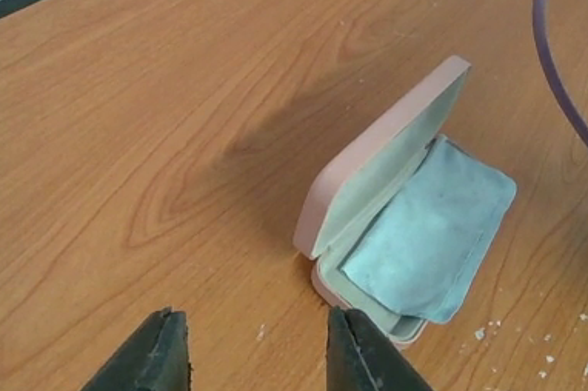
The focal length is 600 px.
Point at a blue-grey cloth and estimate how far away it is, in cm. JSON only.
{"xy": [419, 254], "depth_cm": 37.6}
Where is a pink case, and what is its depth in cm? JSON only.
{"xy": [357, 182], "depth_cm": 32.5}
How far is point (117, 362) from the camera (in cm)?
7.4
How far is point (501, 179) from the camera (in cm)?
41.9
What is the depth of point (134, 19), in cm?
46.7
